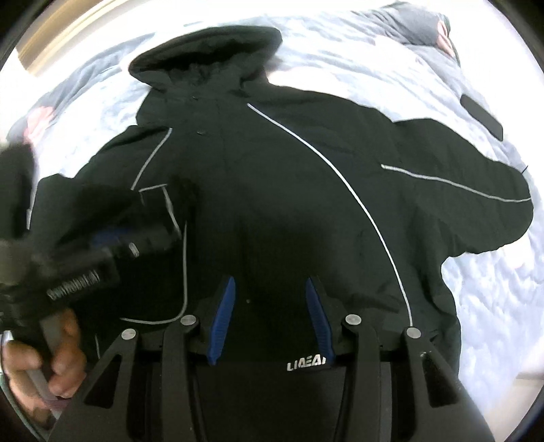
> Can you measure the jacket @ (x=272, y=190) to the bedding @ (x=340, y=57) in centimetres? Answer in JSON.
{"estimate_cm": 39.3}
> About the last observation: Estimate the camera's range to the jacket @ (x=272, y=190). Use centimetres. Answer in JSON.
{"estimate_cm": 22.9}
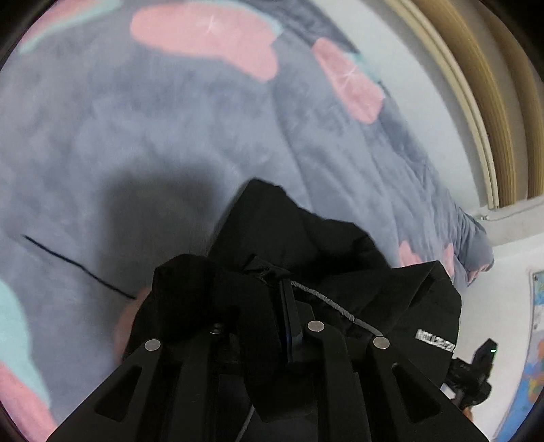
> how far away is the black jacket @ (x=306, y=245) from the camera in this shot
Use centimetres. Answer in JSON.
{"estimate_cm": 19.6}
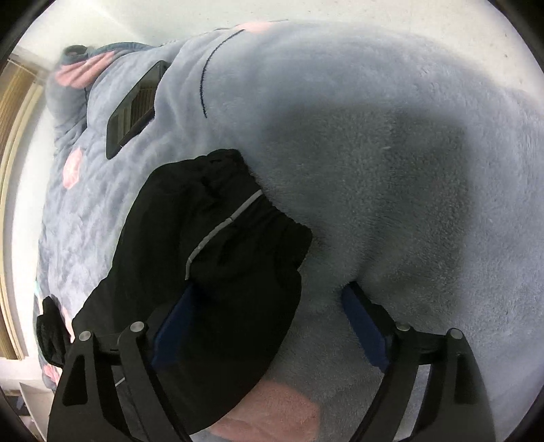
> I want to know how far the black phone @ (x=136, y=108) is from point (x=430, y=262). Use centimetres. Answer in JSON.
{"estimate_cm": 33.3}
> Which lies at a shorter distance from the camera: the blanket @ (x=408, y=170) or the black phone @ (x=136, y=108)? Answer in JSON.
{"estimate": "blanket"}
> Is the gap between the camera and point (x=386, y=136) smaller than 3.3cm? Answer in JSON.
{"estimate": false}
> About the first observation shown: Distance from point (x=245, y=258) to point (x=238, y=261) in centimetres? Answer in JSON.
{"estimate_cm": 0.7}
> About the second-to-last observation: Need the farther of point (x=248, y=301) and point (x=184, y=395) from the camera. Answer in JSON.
{"estimate": "point (x=248, y=301)"}
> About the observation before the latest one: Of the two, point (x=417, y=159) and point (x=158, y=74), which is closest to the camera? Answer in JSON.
{"estimate": "point (x=158, y=74)"}
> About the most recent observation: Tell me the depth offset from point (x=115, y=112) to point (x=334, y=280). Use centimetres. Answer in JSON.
{"estimate_cm": -13.7}
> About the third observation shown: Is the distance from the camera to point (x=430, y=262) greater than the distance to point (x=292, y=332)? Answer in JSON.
{"estimate": false}
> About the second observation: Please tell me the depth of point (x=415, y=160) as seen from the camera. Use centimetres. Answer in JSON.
{"estimate_cm": 44.0}
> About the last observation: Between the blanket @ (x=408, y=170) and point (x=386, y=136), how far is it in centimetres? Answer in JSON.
{"estimate_cm": 1.8}
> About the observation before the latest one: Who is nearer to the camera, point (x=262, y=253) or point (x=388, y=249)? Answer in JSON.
{"estimate": "point (x=262, y=253)"}
